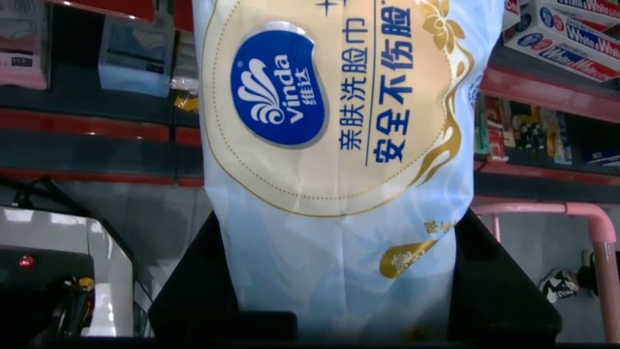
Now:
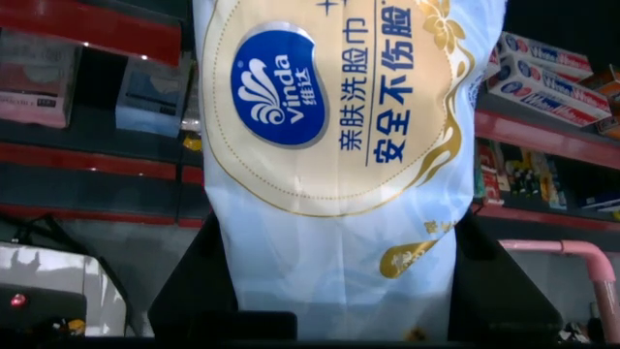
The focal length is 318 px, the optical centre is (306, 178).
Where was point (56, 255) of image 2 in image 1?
[58, 218]
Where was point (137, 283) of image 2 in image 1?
[141, 241]
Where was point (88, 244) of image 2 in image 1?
[89, 204]
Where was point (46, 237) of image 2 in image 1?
[45, 197]
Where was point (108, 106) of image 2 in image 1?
[90, 63]
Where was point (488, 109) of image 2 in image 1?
[501, 65]
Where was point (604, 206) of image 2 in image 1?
[609, 160]
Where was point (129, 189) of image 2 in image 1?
[125, 149]
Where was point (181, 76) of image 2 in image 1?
[166, 28]
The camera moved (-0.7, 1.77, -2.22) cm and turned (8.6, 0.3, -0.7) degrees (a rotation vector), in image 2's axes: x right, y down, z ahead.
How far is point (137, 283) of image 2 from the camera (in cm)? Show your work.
In image 1: (141, 241)
Lens distortion: small
Without the rotation = (141, 241) rotated by (-8.6, -0.3, 0.7) degrees = (131, 291)
Shift in y = 291 - 283 = 8 px, too small to triangulate
Depth by eye ≈ 105.3 cm
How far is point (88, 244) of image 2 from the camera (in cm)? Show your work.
In image 1: (89, 204)
Lens distortion: small
Without the rotation = (89, 204) rotated by (-8.6, -0.3, 0.7) degrees = (81, 250)
Shift in x = 81 - 88 = -7 px, too small to triangulate
Depth by eye ≈ 102.0 cm
